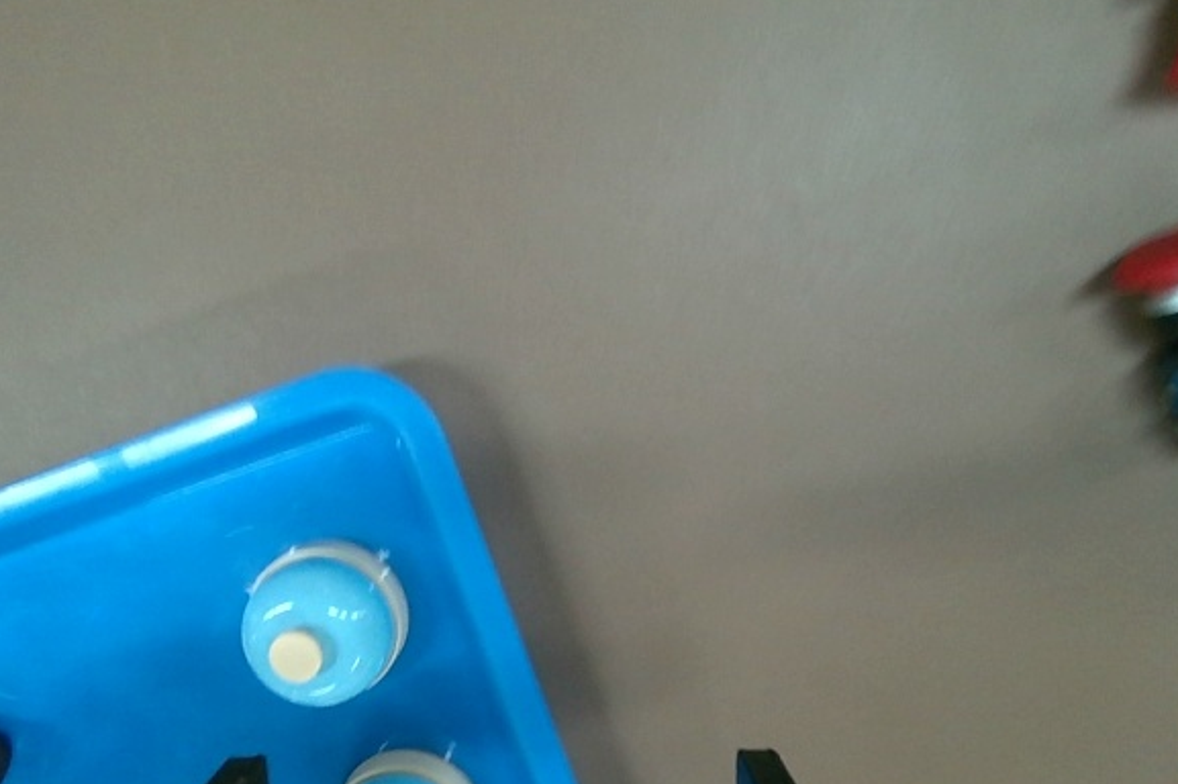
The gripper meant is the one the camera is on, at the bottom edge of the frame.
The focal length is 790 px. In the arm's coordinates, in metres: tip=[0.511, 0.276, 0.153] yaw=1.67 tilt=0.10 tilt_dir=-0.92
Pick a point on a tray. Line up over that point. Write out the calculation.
Tray: pixel (72, 599)
Spot straight below the gripper: (560, 559)
Gap right in the image ≈ -0.207 m
Gap up in the image ≈ -0.018 m
Image right, in the arm's axes = (cos(yaw), sin(yaw)) = (cos(1.67), sin(1.67)) = (-0.099, 0.995)
Image up, in the arm's axes = (-sin(yaw), cos(yaw)) = (-0.995, -0.099)
Move = gap right · image right + gap up · image up = -0.207 · (-0.099, 0.995) + (-0.018) · (-0.995, -0.099) = (0.038, -0.204) m
New position = tip + move = (0.511, 0.276) + (0.038, -0.204) = (0.549, 0.072) m
Length of the move = √(0.038² + (-0.204)²) = 0.208 m
Already lined up (within 0.02 m)? 0.208 ≥ 0.02, so no
